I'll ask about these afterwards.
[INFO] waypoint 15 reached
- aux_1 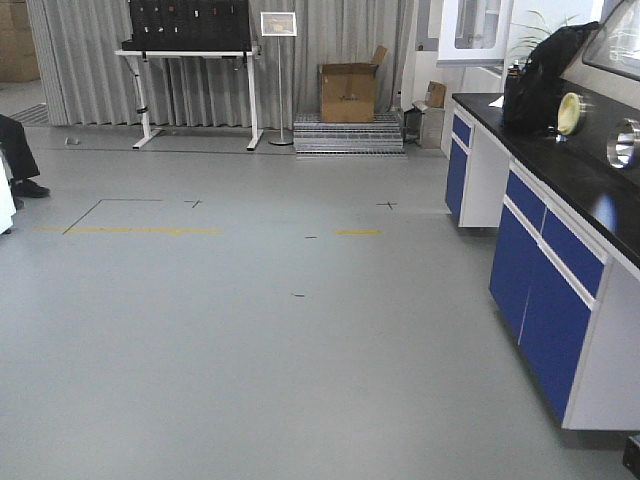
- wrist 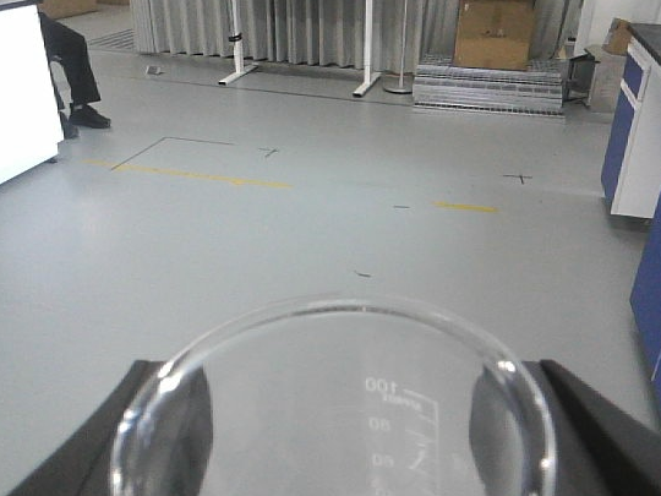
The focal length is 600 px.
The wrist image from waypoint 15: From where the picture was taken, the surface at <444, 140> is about 11.2 ft away.
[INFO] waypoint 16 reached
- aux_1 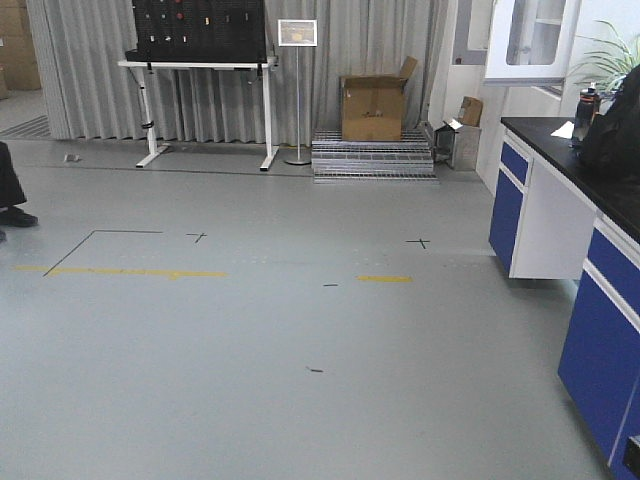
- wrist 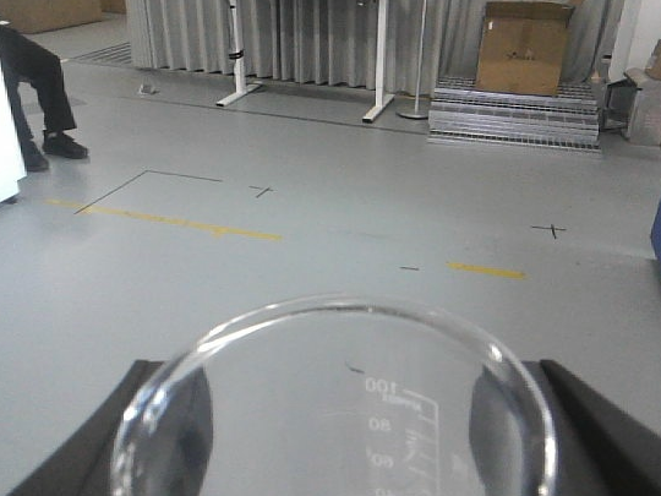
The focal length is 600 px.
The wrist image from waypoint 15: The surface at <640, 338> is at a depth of 6.0 ft.
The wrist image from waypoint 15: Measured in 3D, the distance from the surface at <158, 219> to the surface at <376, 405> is 8.2 ft.
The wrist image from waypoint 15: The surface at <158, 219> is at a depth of 8.2 ft.
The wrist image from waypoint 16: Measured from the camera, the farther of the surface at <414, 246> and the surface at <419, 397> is the surface at <414, 246>.
